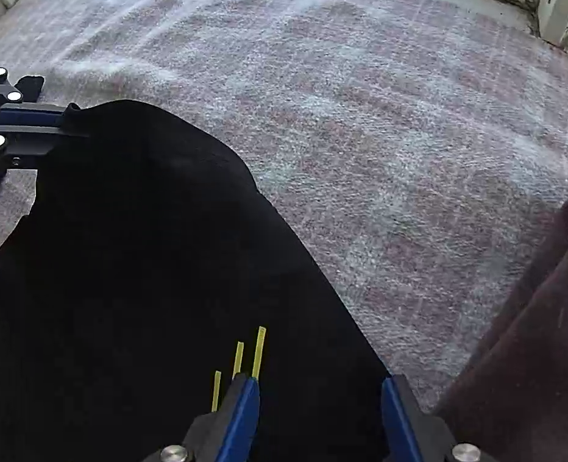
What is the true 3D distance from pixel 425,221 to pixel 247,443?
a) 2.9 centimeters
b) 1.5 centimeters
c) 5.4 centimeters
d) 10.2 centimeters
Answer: d)
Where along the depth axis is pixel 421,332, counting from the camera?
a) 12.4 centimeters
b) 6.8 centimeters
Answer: a)
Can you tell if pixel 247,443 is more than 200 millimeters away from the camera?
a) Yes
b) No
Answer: b)
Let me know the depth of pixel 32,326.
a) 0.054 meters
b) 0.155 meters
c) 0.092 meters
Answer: b)
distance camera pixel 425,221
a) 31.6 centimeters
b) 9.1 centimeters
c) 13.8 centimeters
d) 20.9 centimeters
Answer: c)
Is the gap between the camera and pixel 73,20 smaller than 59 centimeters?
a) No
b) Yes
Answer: b)
